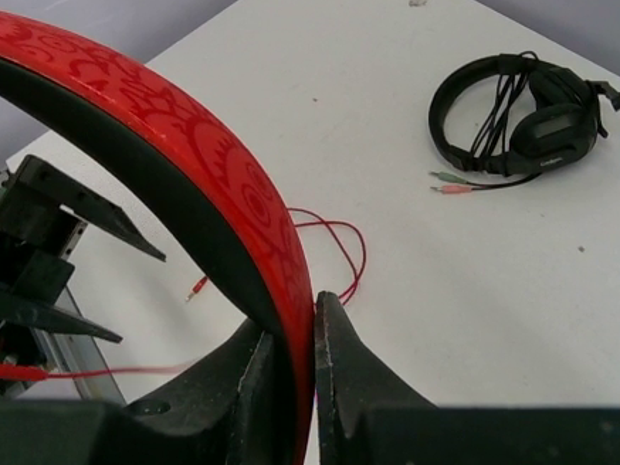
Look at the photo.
point x=527, y=267 vs point x=155, y=289 closest: point x=527, y=267
point x=385, y=367 distance from viewpoint: 0.098 metres
farther from camera (point x=48, y=77 vs point x=295, y=152): point x=295, y=152
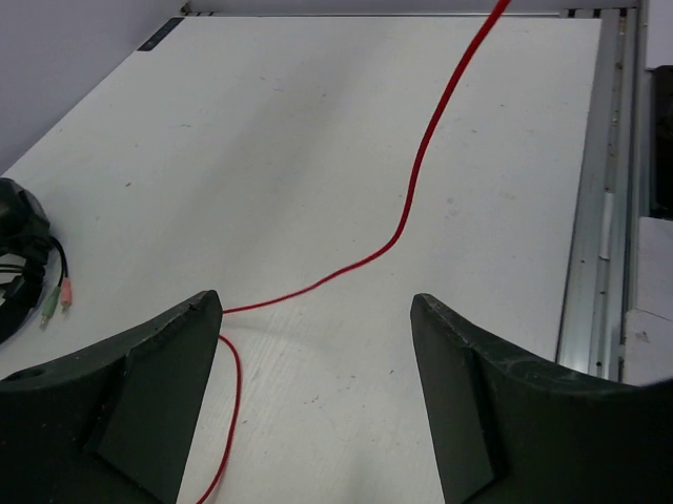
point x=145, y=344 vs point x=287, y=122 closest: point x=145, y=344
point x=486, y=400 distance from viewpoint: 0.079 metres
farther from camera (point x=192, y=364 vs point x=362, y=247): point x=362, y=247
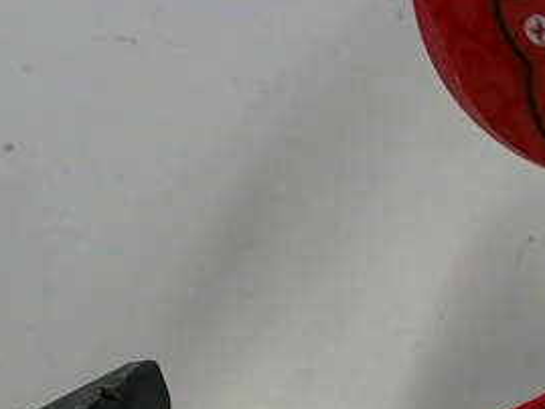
point x=410, y=349 distance from viewpoint: 0.392 metres
